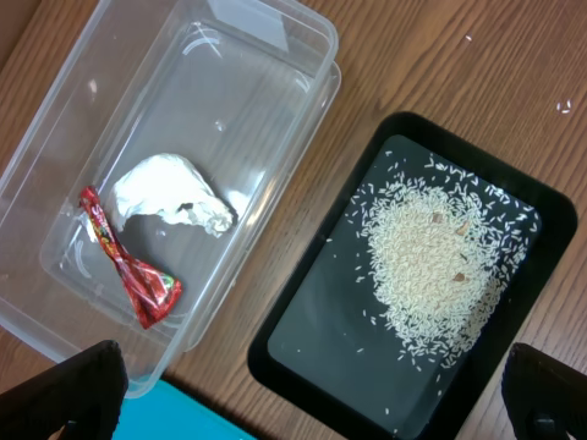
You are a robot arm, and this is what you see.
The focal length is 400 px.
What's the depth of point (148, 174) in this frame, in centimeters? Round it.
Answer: Point (148, 174) sits about 37 cm away.
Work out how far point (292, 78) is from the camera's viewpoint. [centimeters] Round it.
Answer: Point (292, 78) sits about 39 cm away.
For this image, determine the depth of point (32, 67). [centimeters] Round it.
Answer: Roughly 43 cm.
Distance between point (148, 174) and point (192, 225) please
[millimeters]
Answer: I'd say 65 mm.
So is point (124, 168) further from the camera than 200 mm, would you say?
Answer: Yep
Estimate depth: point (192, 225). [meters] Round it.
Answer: Its depth is about 0.40 m.
